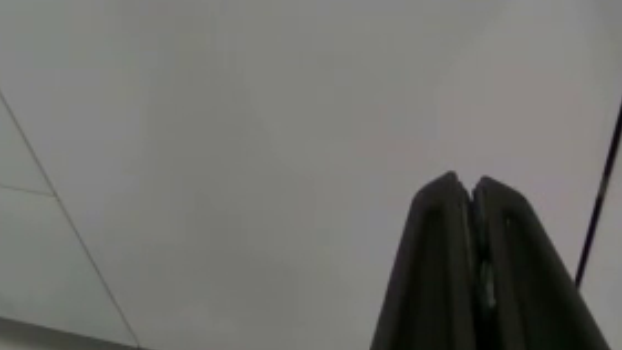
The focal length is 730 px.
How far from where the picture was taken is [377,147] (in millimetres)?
413

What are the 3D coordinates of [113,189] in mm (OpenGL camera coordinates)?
(-134, -12, -541)

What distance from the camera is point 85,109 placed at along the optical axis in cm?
48.8

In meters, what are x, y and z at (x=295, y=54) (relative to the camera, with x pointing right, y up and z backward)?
(-0.006, 0.061, -0.388)

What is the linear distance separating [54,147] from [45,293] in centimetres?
22.7

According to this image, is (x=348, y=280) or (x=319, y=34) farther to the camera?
(x=348, y=280)

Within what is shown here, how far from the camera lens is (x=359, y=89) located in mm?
389

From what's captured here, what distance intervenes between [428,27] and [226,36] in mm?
111

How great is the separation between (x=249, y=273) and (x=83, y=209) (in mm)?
132

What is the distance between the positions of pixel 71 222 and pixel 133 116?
0.525ft

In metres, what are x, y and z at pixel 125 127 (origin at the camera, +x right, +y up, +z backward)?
(-0.113, 0.028, -0.484)

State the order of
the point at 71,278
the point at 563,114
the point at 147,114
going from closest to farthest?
the point at 563,114 < the point at 147,114 < the point at 71,278

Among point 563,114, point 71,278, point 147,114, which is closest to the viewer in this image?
point 563,114

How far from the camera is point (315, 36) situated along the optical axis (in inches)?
14.76

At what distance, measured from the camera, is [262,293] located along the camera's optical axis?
0.571 meters

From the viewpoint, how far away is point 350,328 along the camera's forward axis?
22.22 inches

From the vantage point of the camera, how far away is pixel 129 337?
0.715 meters

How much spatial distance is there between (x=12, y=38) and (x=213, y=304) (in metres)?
0.253

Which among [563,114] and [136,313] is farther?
[136,313]

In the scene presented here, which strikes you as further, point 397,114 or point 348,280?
point 348,280

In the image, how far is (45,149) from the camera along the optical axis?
1.758ft

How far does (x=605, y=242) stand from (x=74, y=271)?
0.447 metres

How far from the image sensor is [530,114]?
357 millimetres
